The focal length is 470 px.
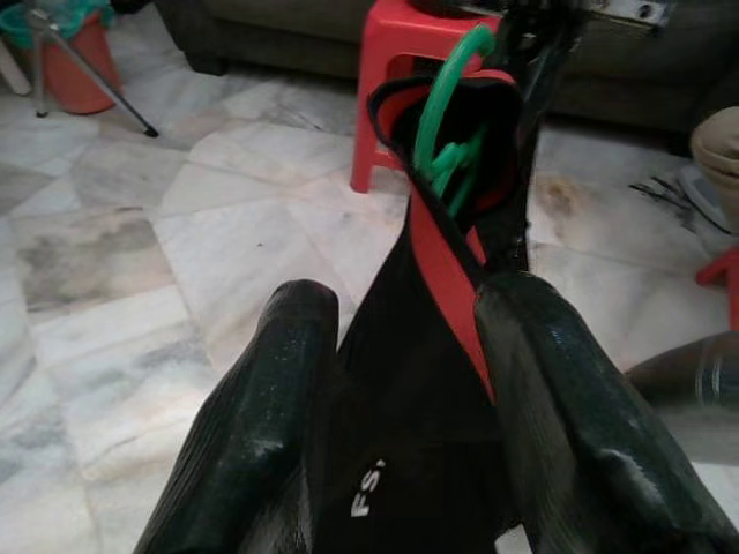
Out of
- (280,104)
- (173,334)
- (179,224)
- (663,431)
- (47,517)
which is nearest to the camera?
(663,431)

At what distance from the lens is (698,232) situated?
115.6 centimetres

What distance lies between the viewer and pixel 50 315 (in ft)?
3.31

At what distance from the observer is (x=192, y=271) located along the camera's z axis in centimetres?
107.2

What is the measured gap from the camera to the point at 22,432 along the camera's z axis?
859mm

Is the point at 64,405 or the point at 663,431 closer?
the point at 663,431

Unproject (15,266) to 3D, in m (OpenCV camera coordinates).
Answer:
(-0.836, -0.024, 1.094)

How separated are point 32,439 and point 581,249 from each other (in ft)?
3.98

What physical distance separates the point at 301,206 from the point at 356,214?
0.14 m

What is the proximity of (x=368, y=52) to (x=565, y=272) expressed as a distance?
66.2cm

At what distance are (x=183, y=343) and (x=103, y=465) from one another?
25.5 centimetres

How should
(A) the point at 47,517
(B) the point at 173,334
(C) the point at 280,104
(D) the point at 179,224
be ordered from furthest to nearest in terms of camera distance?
(C) the point at 280,104
(D) the point at 179,224
(B) the point at 173,334
(A) the point at 47,517

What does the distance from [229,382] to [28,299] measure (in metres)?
1.22

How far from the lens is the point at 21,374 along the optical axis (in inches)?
36.46

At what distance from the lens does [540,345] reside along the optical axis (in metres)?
0.07

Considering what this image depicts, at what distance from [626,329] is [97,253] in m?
1.21

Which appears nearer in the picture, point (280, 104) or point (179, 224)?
point (179, 224)

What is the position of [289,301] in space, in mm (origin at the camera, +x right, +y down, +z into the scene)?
(-15, 5, 84)

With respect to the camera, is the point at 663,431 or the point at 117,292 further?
the point at 117,292

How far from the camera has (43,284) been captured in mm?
1058

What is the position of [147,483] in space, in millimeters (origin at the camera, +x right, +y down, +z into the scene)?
(-388, 356, 804)

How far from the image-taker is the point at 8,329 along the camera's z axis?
3.245ft

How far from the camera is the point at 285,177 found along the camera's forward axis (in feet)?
4.13
